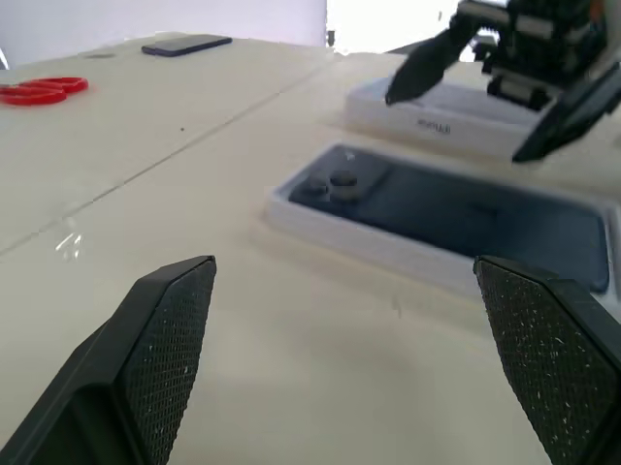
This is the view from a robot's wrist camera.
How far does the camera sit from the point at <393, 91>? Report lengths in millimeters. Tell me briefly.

The point at <393, 91> appears at a camera distance of 217 mm.

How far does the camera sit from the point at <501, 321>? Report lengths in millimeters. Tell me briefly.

The point at <501, 321> appears at a camera distance of 89 mm.

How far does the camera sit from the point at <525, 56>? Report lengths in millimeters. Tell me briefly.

The point at <525, 56> appears at a camera distance of 198 mm.

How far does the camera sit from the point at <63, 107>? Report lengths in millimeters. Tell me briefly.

The point at <63, 107> appears at a camera distance of 435 mm.

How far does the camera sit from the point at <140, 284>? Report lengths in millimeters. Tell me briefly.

The point at <140, 284> appears at a camera distance of 74 mm.

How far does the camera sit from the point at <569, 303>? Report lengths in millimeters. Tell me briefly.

The point at <569, 303> appears at a camera distance of 69 mm.

